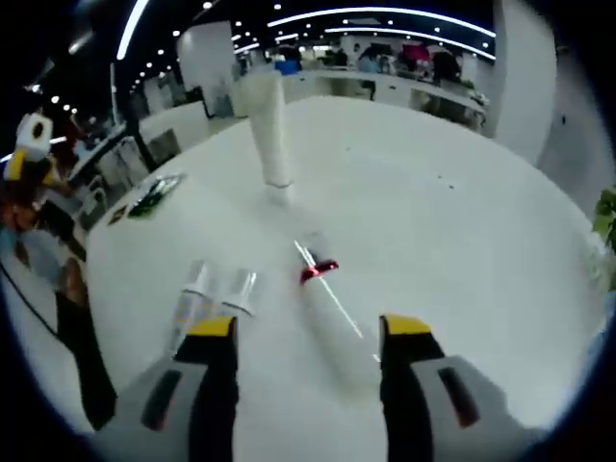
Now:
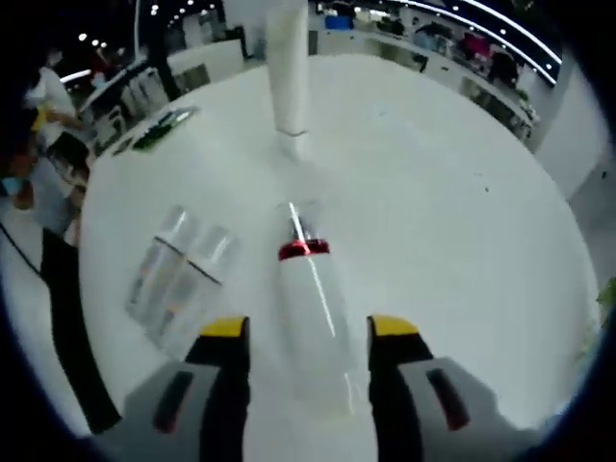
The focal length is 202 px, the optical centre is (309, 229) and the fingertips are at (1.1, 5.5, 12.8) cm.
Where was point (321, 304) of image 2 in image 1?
[342, 314]
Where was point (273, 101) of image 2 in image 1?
[261, 158]
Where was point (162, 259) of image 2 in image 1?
[196, 306]
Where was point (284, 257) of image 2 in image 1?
[303, 282]
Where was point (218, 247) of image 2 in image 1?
[246, 286]
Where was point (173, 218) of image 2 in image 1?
[195, 270]
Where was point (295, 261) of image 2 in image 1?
[311, 283]
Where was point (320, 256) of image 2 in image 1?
[328, 273]
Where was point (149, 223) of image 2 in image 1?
[169, 280]
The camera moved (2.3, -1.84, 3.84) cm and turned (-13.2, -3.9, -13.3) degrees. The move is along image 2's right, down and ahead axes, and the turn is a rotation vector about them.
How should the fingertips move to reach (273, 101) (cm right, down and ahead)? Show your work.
In image 1: (261, 158)
Lens distortion: too large to triangulate
Depth ≈ 17.9 cm
Right of the camera ≈ -3.8 cm
Down from the camera ≈ -13.5 cm
Offset = (right, down, depth) − fingertips = (-3.8, -13.5, 17.9) − (1.1, 5.5, 12.8) = (-4.9, -19.0, 5.1) cm
Would the fingertips close on that exact spot? no
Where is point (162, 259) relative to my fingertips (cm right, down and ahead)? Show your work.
In image 1: (196, 306)
Lens distortion: too large to triangulate
Depth ≈ 14.8 cm
Right of the camera ≈ -13.6 cm
Down from the camera ≈ 2.8 cm
Offset = (right, down, depth) − fingertips = (-13.6, 2.8, 14.8) − (1.1, 5.5, 12.8) = (-14.7, -2.7, 2.0) cm
Would the fingertips close on that exact spot? no
